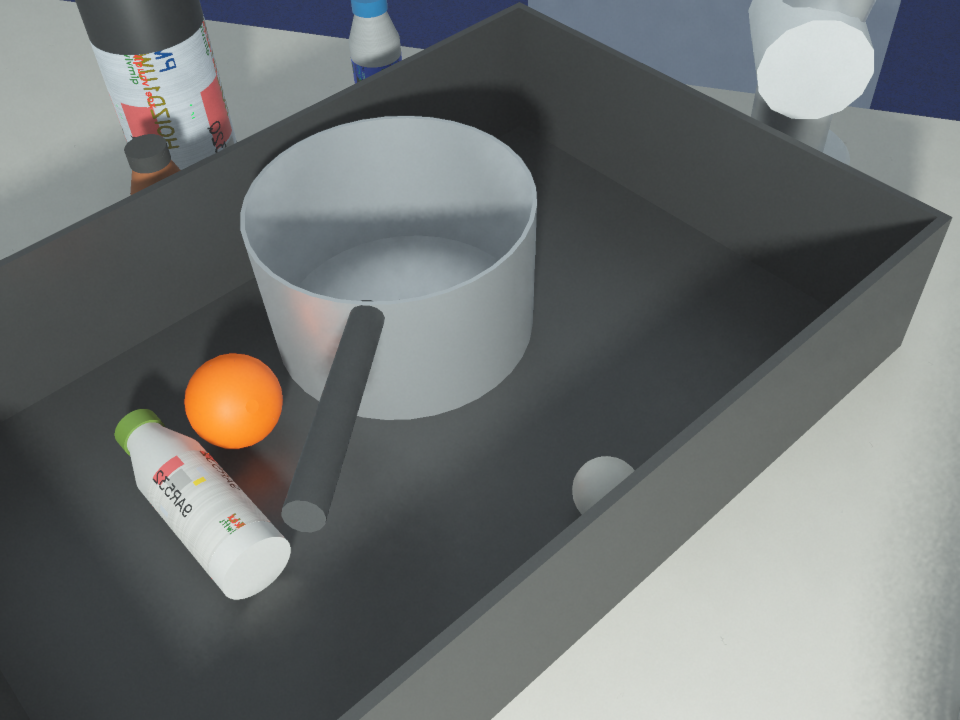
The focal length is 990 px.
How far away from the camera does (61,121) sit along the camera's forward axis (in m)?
0.956

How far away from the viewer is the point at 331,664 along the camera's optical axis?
56.6 cm

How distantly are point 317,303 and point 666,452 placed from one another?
0.235 meters

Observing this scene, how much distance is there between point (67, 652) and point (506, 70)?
57.5 centimetres

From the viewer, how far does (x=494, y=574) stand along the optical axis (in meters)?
0.601

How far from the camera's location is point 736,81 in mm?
2294

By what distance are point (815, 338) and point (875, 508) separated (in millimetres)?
132

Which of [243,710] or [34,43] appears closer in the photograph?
[243,710]

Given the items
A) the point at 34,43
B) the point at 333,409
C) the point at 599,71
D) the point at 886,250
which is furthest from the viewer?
the point at 34,43

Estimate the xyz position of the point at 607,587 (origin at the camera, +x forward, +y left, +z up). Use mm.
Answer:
(557, -72, -129)

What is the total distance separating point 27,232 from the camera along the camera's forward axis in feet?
2.770

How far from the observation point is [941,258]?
0.777m

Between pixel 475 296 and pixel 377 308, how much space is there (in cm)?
6.3

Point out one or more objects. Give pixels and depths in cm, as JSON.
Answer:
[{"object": "pot", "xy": [390, 245], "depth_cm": 80.3}]

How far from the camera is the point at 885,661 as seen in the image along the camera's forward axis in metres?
0.557

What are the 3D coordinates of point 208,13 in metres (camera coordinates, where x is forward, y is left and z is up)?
(2.855, 0.786, 1.003)

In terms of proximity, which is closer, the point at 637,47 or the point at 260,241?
the point at 260,241

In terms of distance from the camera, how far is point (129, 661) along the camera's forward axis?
57.2cm
